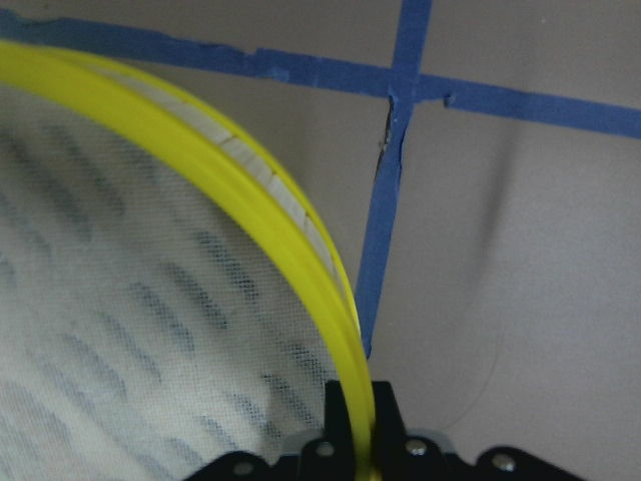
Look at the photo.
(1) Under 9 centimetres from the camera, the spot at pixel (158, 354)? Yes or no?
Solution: No.
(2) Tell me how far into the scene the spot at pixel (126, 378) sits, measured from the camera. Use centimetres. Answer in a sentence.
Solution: In this image, the depth of the spot at pixel (126, 378) is roughly 15.9 centimetres.
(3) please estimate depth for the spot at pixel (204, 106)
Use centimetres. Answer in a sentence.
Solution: From where the picture was taken, the spot at pixel (204, 106) is about 14.7 centimetres away.
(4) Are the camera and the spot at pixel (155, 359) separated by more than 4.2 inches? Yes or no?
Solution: Yes.
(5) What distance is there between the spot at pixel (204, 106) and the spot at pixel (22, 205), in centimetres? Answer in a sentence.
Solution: The segment joining the spot at pixel (204, 106) and the spot at pixel (22, 205) has a length of 6.3 centimetres.
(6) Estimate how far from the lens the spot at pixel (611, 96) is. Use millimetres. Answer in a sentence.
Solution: In camera coordinates, the spot at pixel (611, 96) has a depth of 161 millimetres.
